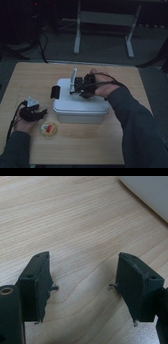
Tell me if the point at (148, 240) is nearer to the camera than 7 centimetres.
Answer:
No
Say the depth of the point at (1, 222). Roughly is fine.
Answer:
The range from the camera to the point at (1, 222) is 13 centimetres.
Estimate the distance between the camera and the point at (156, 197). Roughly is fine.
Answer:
From where the picture was taken, the point at (156, 197) is about 14 centimetres away.
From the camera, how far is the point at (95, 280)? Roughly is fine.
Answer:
The point at (95, 280) lies at roughly 11 centimetres from the camera.
